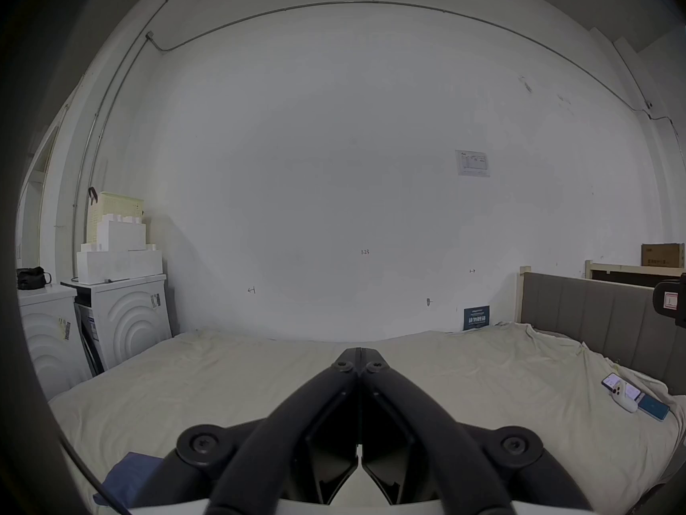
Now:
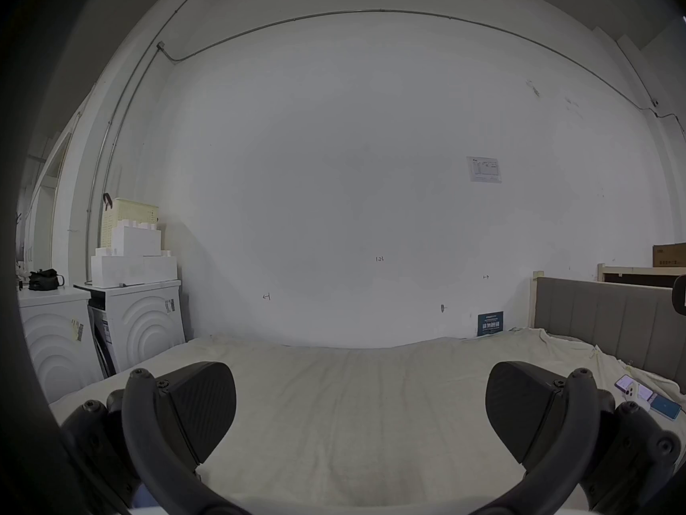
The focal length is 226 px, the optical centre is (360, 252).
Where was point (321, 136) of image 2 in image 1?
[308, 127]
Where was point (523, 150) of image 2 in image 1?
[512, 146]
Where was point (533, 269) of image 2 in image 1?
[520, 264]
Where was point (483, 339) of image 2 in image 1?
[469, 333]
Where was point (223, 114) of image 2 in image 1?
[210, 104]
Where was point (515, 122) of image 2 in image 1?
[505, 117]
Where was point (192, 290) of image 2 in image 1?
[177, 284]
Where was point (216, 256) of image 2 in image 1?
[201, 249]
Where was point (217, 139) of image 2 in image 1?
[203, 130]
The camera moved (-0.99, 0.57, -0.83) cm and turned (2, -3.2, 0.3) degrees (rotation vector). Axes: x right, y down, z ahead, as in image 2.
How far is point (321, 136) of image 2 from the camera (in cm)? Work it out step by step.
In image 1: (308, 127)
Lens distortion: too large to triangulate
Depth by eye ≈ 122.8 cm
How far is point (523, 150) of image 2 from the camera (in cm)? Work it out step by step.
In image 1: (512, 146)
Lens distortion: too large to triangulate
Depth by eye ≈ 116.9 cm
